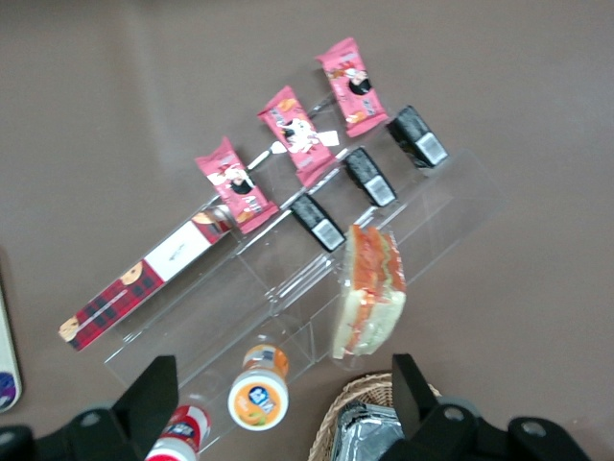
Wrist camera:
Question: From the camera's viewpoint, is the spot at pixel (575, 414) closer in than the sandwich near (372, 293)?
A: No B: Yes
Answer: A

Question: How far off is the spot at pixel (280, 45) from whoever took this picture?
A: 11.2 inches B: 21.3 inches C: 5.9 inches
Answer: B

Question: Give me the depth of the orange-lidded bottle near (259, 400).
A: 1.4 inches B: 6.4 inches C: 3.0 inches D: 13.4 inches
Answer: D

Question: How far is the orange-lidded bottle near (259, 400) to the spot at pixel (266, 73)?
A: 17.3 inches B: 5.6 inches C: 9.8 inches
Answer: A

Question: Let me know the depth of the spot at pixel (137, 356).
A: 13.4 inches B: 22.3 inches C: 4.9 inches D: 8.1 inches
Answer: B

